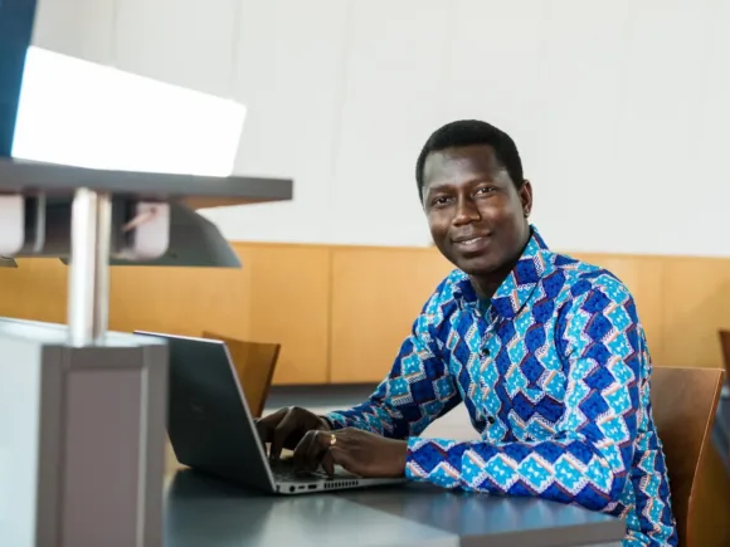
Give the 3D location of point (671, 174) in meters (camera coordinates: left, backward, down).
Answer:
(-1.33, -4.44, -0.43)

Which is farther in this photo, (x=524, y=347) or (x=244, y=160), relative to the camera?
(x=244, y=160)

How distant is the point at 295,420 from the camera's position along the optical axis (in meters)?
1.55

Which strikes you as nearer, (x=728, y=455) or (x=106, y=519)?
(x=106, y=519)

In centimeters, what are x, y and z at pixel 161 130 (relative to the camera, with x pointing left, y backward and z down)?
(33, -168, -24)

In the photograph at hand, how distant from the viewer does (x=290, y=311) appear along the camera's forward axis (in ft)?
10.8

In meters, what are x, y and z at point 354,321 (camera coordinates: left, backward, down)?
(0.04, -3.37, 0.16)

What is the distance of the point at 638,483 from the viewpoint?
5.25 feet

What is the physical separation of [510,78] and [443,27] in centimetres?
37

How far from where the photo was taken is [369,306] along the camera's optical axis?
3.38 m

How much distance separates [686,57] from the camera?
4.48 meters

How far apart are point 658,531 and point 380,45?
2636mm

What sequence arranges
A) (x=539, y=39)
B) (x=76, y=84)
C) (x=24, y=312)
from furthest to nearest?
1. (x=539, y=39)
2. (x=24, y=312)
3. (x=76, y=84)

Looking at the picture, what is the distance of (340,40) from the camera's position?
150 inches

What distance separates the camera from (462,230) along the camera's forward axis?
1.76m

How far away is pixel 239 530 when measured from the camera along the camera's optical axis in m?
0.99

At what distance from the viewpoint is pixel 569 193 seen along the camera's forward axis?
4.24m

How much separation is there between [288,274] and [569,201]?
1.49m

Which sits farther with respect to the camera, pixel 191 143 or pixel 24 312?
pixel 24 312

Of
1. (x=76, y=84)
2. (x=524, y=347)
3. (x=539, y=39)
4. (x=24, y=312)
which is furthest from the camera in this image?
(x=539, y=39)

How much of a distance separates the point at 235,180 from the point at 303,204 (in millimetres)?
2990

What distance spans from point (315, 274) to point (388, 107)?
0.90 metres

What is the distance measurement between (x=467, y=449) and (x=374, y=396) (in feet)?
1.91
